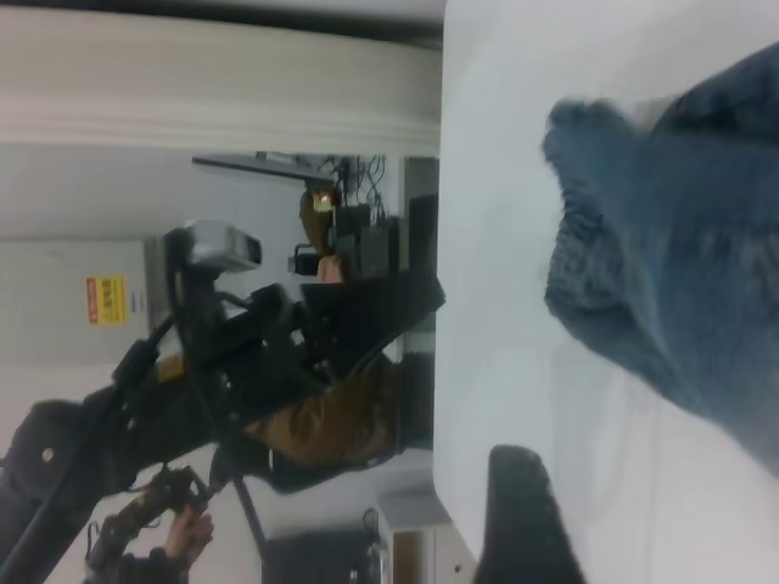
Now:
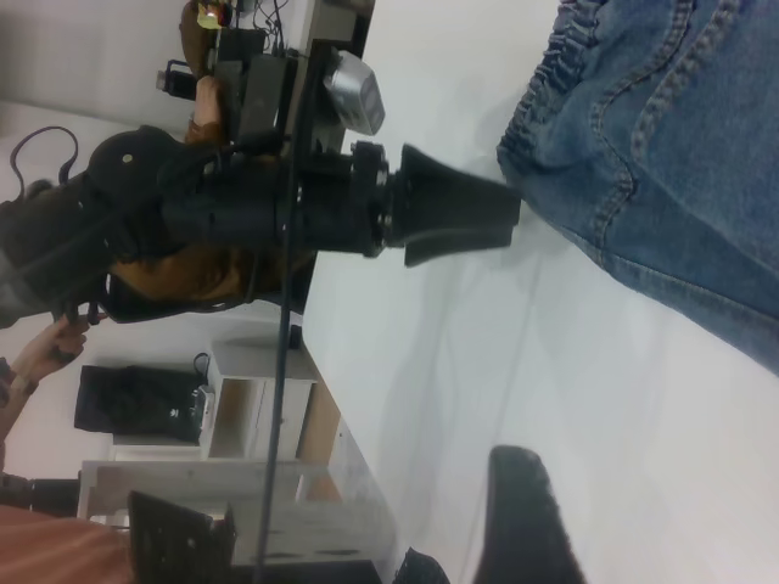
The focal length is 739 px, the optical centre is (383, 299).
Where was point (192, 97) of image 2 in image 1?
[317, 275]
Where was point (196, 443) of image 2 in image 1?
out of view
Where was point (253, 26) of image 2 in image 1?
[358, 203]
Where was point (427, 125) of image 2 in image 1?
[498, 279]
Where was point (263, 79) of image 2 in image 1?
[372, 247]
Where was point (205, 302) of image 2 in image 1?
[358, 460]
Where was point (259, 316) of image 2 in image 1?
[415, 464]
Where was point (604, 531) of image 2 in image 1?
on the gripper
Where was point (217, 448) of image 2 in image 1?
out of view
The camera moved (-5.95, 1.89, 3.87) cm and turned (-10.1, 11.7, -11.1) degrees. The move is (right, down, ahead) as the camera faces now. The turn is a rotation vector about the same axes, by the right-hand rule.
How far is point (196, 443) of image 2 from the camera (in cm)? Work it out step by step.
Match in image 1: out of view, so can't triangulate
Depth by eye ≈ 322.5 cm
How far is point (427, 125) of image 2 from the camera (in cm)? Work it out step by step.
Match in image 1: (498, 279)
Lens distortion: small
Corrected for the turn = (498, 279) rotated by (10.1, -11.7, 11.1) degrees = (362, 156)
Disparity in x = 362 - 427 = -65 px
Pixels from centre = 362 - 383 = -21 px
Depth = (focal length · move right - pixels from centre · move ahead) / disparity = (739 · (-5.95) - (-21) · 3.87) / (-65) = (-4397.05 - (-81.27)) / (-65) = -4315.78 / (-65) = 66.4 cm
